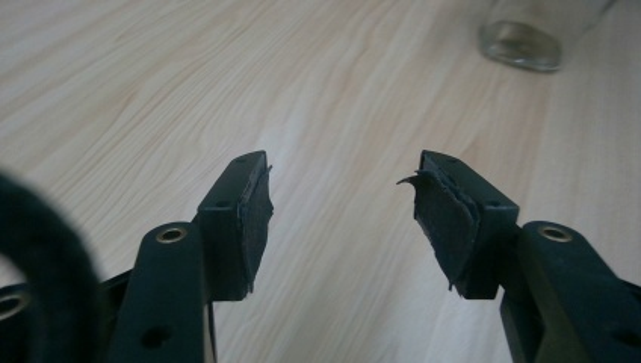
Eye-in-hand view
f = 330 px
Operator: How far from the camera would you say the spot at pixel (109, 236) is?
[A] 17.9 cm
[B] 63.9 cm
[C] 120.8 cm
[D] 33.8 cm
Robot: A
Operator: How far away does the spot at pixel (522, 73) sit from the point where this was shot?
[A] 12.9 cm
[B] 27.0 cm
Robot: B
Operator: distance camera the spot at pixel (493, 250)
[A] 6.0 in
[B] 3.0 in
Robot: B
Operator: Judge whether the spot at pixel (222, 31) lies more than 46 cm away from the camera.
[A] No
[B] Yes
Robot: A
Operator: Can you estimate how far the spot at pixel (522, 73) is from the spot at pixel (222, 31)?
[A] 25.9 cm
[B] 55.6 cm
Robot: A
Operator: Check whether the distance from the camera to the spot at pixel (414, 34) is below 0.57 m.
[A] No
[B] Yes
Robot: B
